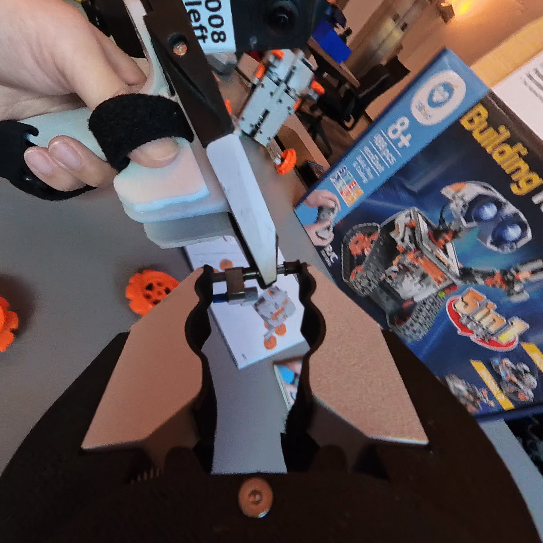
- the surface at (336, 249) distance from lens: 381 millimetres
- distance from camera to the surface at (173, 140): 129 millimetres
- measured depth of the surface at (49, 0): 119 millimetres
